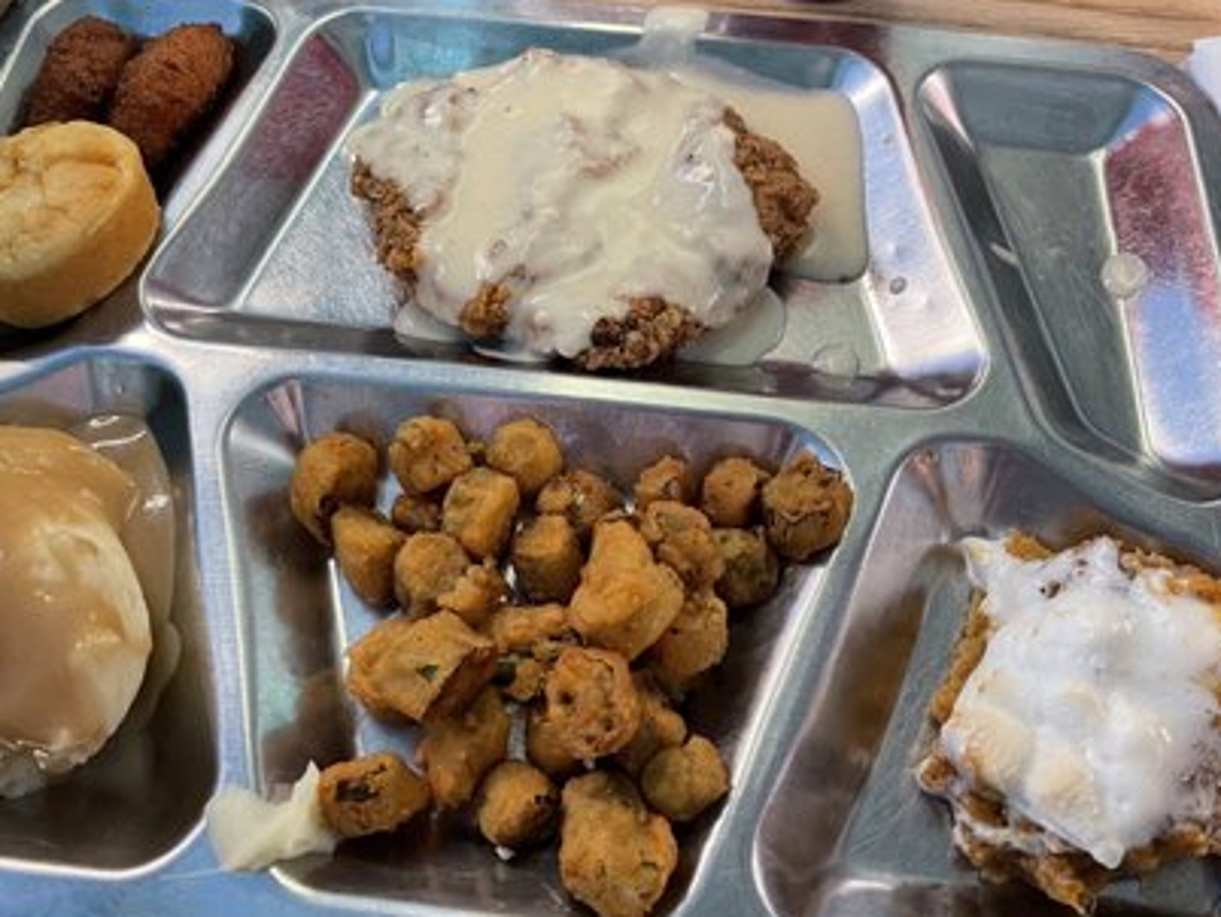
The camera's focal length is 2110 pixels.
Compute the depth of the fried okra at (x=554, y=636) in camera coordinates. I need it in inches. Around 19.9 in
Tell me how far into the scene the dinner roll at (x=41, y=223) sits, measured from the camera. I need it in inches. Around 21.7 in
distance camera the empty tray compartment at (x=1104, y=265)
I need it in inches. Around 23.3 in
